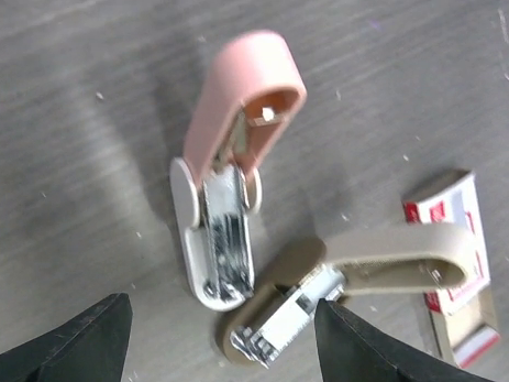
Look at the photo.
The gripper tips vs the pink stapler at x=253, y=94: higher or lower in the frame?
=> lower
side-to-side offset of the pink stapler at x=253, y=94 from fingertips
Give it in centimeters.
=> right 0.8 centimetres
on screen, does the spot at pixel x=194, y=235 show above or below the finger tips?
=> above
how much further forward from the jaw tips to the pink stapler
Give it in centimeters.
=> 1.5 centimetres
